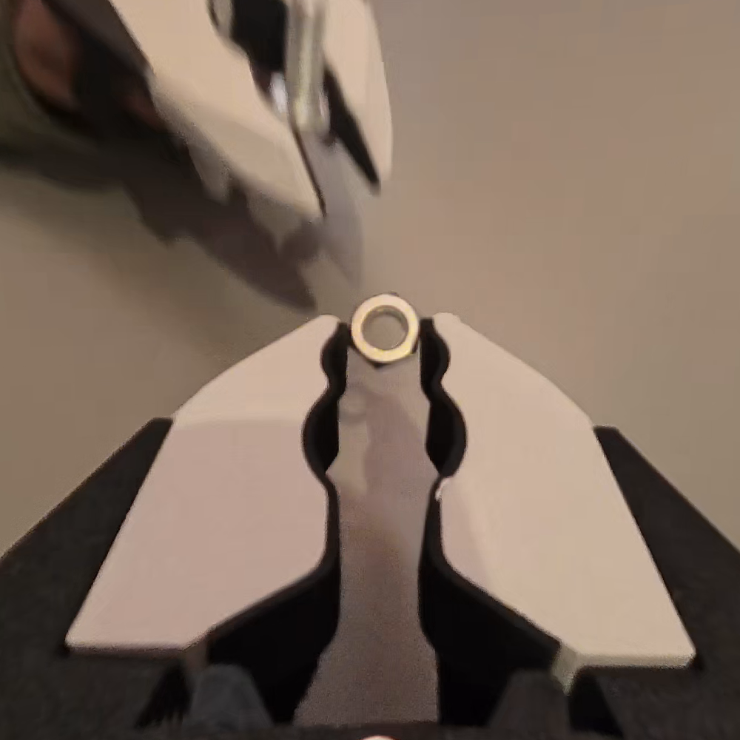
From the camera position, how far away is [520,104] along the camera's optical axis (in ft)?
1.01

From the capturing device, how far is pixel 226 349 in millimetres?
249

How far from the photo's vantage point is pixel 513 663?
0.07 metres

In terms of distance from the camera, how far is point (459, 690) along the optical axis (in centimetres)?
19.2

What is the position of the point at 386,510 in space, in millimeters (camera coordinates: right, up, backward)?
(7, -52, -219)

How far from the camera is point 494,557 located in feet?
0.24

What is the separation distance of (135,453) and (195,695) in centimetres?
4.0

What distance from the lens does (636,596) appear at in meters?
0.07

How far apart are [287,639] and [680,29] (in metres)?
0.39

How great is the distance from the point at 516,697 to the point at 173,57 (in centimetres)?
16.9

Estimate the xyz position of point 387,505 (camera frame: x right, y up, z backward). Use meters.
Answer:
(0.007, -0.050, -0.220)

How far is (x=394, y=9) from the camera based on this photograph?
1.123 feet

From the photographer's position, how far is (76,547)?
0.07 m

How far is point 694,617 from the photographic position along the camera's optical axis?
6.6 cm

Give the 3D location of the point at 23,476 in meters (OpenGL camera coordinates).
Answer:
(-0.130, -0.041, -0.227)
